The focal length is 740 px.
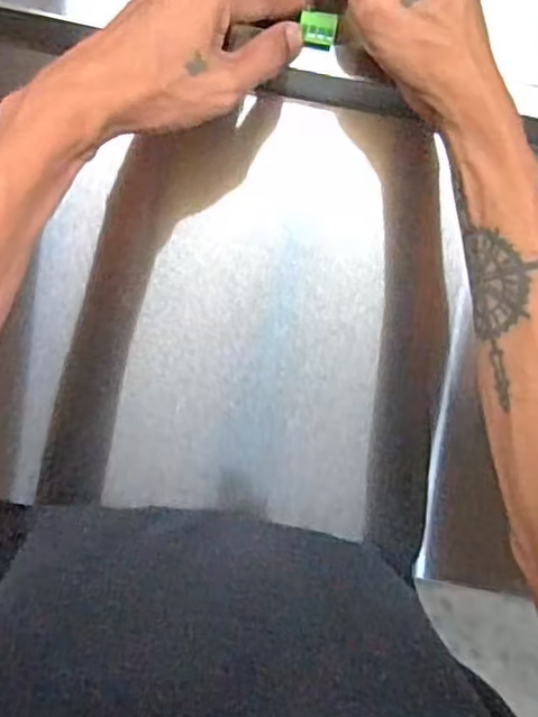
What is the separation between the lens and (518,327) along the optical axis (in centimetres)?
36.0

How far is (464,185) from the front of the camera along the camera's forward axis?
373 mm

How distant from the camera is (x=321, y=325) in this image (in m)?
0.52

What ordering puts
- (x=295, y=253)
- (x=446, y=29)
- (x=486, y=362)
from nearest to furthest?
(x=446, y=29) → (x=486, y=362) → (x=295, y=253)

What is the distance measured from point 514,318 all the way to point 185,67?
0.666ft

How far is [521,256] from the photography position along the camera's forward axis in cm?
35.6

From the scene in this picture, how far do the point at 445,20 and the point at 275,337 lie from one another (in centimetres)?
24.9

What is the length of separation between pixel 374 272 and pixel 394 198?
0.355ft

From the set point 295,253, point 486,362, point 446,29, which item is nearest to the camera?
point 446,29

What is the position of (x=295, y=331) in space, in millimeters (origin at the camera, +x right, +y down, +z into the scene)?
(19, -20, 521)

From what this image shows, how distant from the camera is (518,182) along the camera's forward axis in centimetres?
35.4

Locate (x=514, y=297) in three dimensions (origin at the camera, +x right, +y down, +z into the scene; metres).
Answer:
(0.122, -0.031, 0.362)

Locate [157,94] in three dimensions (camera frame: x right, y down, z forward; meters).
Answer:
(-0.054, -0.128, 0.345)

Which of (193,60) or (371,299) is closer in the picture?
(193,60)

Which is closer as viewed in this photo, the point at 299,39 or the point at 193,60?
the point at 193,60

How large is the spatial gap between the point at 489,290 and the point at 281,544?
0.23 meters

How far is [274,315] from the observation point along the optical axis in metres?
0.52

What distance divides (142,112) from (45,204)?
0.208 ft

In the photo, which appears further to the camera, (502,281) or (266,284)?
(266,284)

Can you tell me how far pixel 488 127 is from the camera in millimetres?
351

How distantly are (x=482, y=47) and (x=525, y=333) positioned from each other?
0.483ft

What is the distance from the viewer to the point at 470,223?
0.38 meters

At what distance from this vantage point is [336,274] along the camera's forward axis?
501 millimetres
